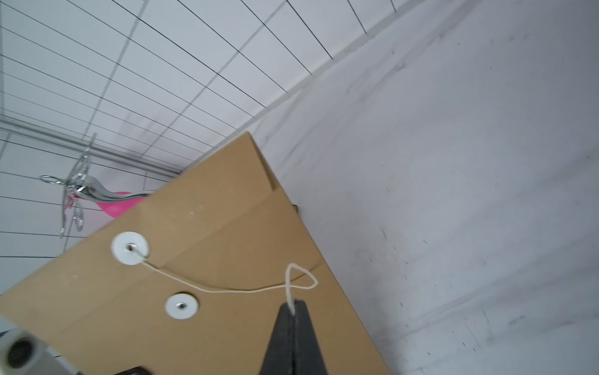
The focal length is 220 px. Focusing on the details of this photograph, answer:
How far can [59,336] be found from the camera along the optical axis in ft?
0.60

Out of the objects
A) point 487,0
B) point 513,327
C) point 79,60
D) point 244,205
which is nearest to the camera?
point 244,205

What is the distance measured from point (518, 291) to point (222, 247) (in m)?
0.29

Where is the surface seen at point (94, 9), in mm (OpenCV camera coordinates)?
(-349, -281, 368)

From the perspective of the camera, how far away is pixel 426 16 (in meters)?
0.37

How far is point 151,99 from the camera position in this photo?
0.55 metres

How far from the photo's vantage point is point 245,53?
1.491ft

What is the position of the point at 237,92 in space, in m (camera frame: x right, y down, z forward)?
(-0.153, -0.216, 0.546)

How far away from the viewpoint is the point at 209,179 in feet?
0.51

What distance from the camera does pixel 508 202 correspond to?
252 mm

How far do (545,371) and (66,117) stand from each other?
3.280 ft

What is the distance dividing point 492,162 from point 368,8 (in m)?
0.31

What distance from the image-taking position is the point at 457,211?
28.0 cm

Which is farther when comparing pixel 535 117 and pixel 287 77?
pixel 287 77

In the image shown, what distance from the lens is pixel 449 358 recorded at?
25.3cm

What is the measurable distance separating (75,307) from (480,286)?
0.38 metres

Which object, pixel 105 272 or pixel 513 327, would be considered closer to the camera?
pixel 105 272

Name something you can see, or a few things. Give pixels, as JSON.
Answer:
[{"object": "white string", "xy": [289, 283]}]
